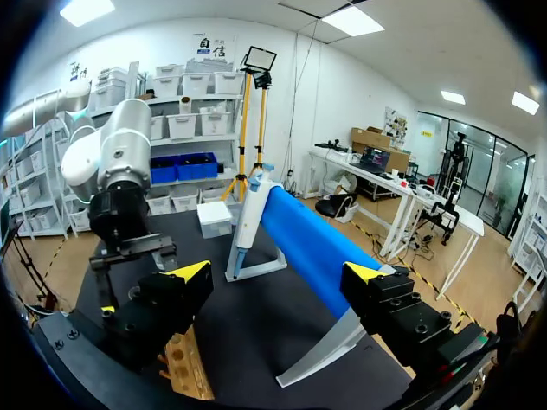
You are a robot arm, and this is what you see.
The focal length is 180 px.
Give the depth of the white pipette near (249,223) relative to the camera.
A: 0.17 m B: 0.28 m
B: 0.28 m

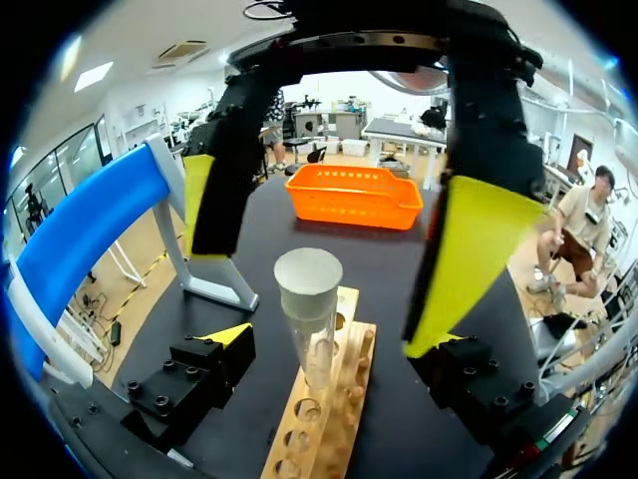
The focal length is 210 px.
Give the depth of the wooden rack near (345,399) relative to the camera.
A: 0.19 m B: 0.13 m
A: 0.19 m

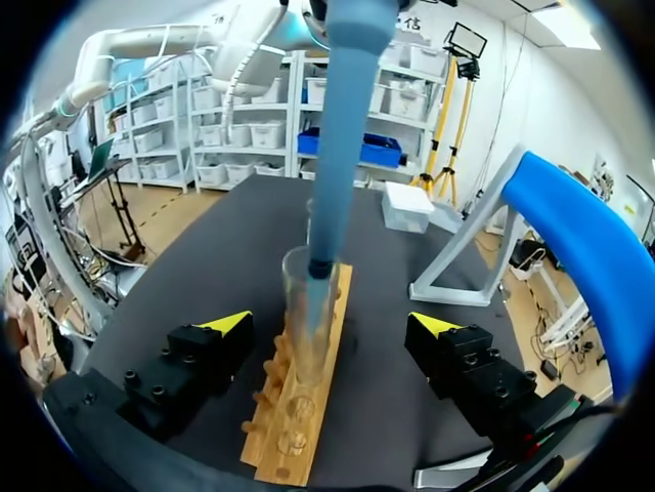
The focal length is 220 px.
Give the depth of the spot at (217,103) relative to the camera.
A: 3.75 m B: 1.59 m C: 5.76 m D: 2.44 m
B: 1.59 m

